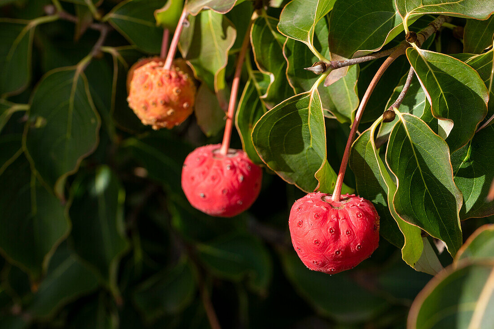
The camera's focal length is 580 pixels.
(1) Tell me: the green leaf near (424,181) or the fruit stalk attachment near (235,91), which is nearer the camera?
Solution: green leaf
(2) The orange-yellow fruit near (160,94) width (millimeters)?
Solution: 20
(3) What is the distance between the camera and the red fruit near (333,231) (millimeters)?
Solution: 144
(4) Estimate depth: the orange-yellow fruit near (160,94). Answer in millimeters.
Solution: 179
